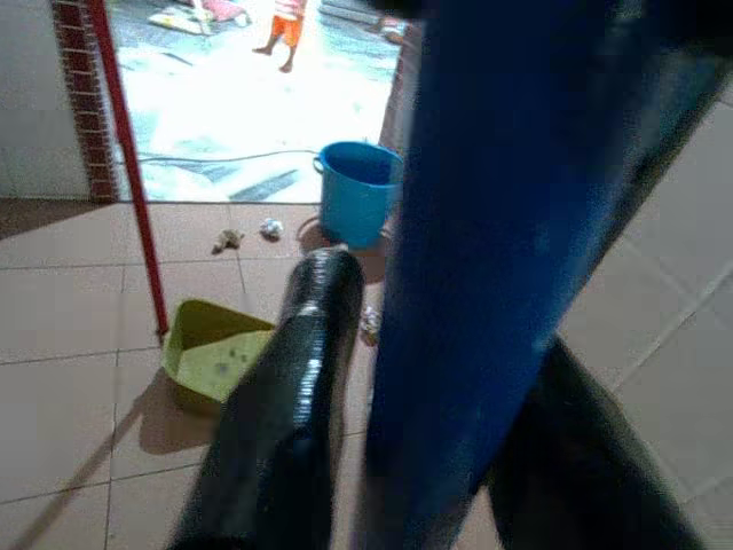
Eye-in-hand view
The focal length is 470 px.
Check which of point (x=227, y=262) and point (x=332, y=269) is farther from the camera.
point (x=227, y=262)
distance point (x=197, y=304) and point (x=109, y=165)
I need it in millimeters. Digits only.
574
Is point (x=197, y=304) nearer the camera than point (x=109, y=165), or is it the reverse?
point (x=197, y=304)
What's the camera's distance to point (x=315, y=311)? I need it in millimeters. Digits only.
79
